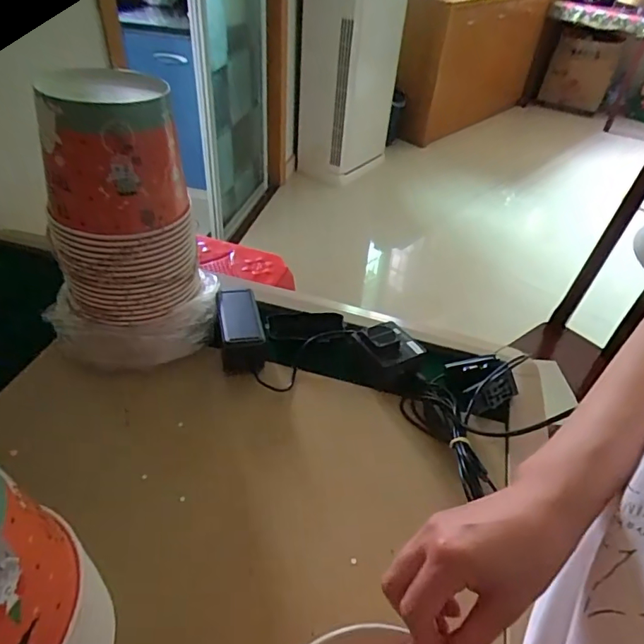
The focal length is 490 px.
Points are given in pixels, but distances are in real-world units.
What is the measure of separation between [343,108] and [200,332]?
2381mm

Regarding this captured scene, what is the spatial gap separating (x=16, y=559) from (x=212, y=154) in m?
2.269

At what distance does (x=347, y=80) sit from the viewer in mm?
2448

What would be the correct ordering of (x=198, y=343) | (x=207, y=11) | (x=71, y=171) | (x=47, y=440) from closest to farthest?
(x=71, y=171) < (x=47, y=440) < (x=198, y=343) < (x=207, y=11)

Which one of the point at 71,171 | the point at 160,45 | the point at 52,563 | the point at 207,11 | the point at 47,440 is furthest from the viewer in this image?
the point at 160,45

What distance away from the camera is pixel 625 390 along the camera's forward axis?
1.110 ft

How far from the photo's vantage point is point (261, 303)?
744 millimetres

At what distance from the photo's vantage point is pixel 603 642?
0.932ft

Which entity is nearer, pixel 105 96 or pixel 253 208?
pixel 105 96

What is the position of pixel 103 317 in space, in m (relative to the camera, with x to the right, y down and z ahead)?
(-0.265, -0.006, 0.594)

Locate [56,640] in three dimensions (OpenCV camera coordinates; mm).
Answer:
(-169, 202, 312)

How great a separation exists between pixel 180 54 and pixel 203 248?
1.681 m

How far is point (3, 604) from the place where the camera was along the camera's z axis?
266mm

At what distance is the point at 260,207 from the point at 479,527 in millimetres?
2522

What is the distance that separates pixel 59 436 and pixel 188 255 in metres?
0.256

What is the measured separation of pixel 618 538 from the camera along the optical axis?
0.940 feet

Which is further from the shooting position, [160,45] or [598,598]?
[160,45]

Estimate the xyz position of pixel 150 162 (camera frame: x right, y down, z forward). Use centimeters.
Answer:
(-18.2, -16.8, 51.8)

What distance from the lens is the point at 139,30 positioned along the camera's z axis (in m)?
2.358

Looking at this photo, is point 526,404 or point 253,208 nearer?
point 526,404

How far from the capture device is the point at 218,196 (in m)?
2.465

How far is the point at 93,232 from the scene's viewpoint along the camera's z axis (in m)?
0.532

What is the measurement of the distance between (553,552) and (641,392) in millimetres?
125
